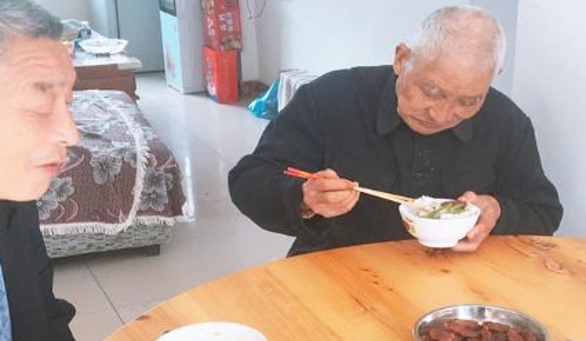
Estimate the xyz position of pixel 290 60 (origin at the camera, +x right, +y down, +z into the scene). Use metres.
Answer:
(-0.02, -0.83, 6.04)

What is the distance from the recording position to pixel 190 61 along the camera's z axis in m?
6.49

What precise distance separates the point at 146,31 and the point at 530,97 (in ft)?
17.4

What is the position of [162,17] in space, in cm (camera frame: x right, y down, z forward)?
(-110, -129, 671)

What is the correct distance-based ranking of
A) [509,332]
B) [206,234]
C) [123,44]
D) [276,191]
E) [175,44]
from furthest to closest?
1. [175,44]
2. [123,44]
3. [206,234]
4. [276,191]
5. [509,332]

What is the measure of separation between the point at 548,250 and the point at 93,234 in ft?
7.06

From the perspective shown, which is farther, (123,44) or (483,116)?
(123,44)

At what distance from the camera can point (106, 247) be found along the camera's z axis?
3433 millimetres

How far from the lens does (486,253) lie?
1710 millimetres

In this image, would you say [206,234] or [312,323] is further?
[206,234]

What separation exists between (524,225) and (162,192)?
74.3 inches

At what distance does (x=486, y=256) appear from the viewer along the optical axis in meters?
1.70

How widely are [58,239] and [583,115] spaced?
2.17m

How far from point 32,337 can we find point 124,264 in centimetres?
212

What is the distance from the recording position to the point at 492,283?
1.57m

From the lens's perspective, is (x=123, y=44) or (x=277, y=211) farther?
(x=123, y=44)

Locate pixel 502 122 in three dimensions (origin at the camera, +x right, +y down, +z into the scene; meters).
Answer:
(0.52, -0.12, 2.00)

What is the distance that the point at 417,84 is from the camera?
5.96ft

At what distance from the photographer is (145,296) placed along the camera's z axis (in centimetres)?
318

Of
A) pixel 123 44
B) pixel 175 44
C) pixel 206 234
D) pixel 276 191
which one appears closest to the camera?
pixel 276 191

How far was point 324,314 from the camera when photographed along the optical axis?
4.75 ft

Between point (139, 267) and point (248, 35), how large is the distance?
3.38 meters

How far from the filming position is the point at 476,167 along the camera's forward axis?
1994 millimetres
